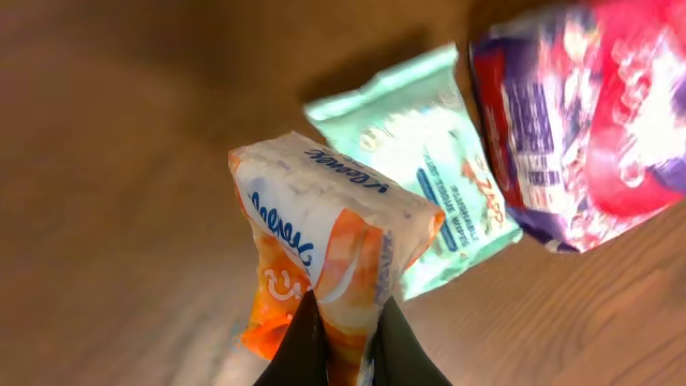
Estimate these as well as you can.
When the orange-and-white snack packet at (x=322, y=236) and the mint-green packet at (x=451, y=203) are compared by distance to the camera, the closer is the orange-and-white snack packet.
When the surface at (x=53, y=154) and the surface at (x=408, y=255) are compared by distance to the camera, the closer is the surface at (x=408, y=255).
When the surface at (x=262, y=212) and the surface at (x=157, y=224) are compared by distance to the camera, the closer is the surface at (x=262, y=212).
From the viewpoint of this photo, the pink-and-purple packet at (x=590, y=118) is 177 mm away.
